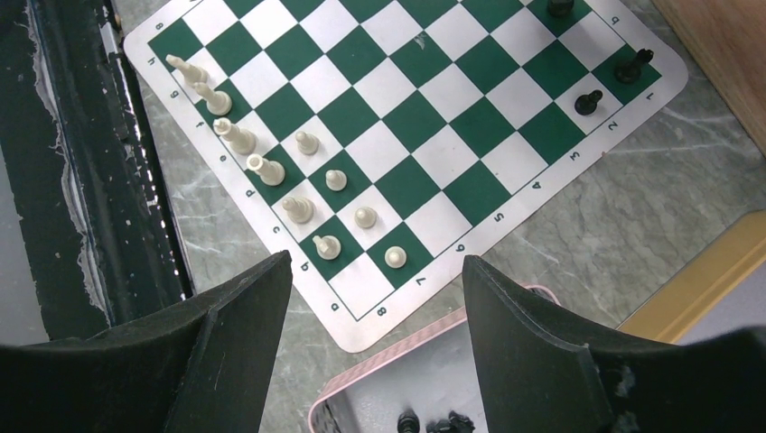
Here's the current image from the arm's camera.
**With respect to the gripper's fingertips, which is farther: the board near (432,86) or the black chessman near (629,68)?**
black chessman

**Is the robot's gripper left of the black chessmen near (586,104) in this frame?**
Yes

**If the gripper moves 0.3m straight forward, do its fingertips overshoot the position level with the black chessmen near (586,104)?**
Yes

